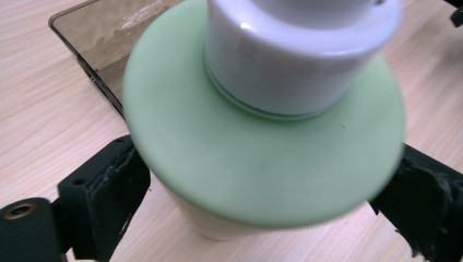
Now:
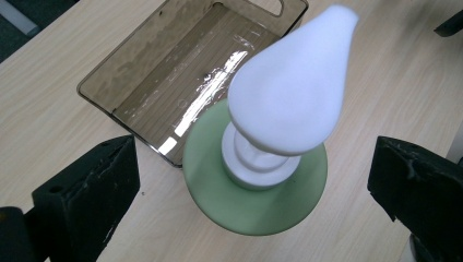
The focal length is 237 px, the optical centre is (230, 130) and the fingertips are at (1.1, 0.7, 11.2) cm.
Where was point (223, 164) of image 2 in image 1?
[205, 63]
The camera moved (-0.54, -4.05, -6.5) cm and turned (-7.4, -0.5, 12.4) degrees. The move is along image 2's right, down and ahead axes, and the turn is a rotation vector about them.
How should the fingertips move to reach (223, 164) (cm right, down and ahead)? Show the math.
In image 1: (205, 63)
Lens distortion: small
Without the rotation = (205, 63) rotated by (7.4, 0.5, -12.4) degrees = (188, 36)
Disparity in y = 36 - 164 = -128 px
Pixels from centre = 36 - 130 = -94 px
Depth = (focal length · move down - pixels from centre · move ahead) / disparity = (237 · (-4.05) - (-94) · (-6.5)) / (-128) = (-959.85 - 611) / (-128) = -1570.85 / (-128) = 12.3 cm
Right of the camera = (x - centre x) · depth / focal length = (223 - 230) · 12.3 / 237 = -0.4 cm
Down from the camera = (y - centre y) · depth / focal length = (164 - 130) · 12.3 / 237 = 1.8 cm
Offset = (right, down, depth) - fingertips = (-0.4, 1.8, 12.3) - (1.1, 0.7, 11.2) = (-1.5, 1.1, 1.1) cm
Would closing now pinch that exact spot? maybe
